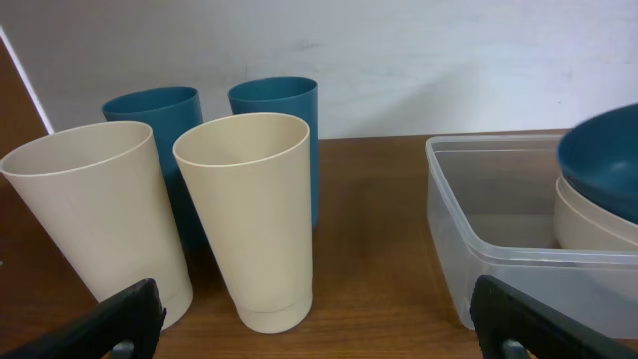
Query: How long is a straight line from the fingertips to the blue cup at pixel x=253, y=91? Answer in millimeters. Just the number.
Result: 284
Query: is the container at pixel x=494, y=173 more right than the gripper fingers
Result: Yep
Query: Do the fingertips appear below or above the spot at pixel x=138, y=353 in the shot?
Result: Above
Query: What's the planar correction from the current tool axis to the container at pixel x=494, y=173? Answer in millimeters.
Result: 197 to the right, 80 down
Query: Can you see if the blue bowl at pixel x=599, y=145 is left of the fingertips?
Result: Nope
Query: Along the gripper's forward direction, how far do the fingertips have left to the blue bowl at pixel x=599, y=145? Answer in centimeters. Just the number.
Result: 21.9
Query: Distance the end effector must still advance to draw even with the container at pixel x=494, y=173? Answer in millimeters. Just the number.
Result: 260
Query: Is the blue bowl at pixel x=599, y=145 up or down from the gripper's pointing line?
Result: down
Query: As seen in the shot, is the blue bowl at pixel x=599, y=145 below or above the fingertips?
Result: Above
